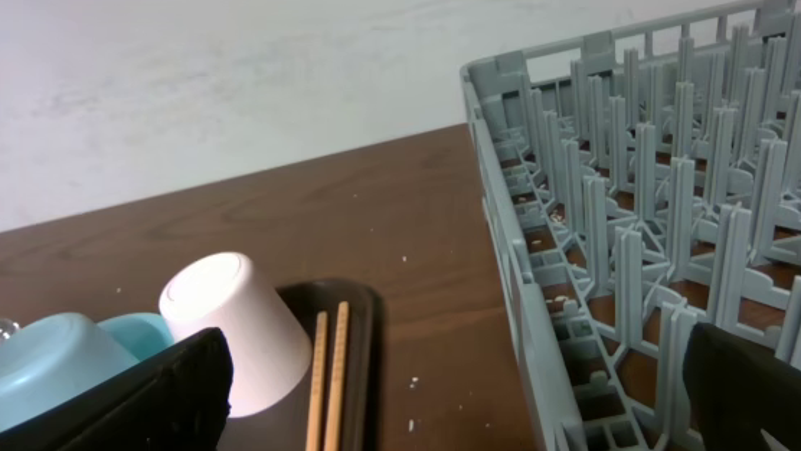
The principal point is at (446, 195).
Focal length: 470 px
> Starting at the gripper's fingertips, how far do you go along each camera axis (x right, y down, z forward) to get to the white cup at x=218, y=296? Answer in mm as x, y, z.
(-131, 23, 172)
